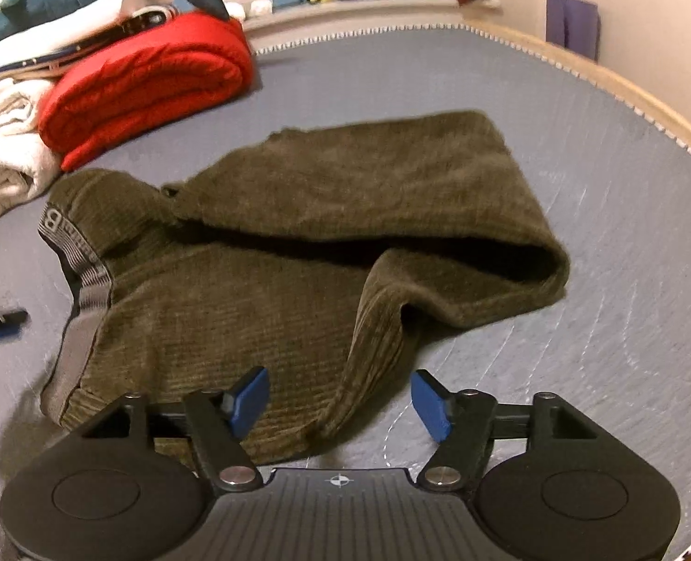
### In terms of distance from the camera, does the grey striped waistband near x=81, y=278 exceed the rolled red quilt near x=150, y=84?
No.

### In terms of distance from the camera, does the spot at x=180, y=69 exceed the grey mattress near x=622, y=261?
Yes.

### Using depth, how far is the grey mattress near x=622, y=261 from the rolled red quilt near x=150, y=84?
94.9 cm or so.

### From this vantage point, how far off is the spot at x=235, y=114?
67.6 cm, roughly.

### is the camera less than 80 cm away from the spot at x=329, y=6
No.

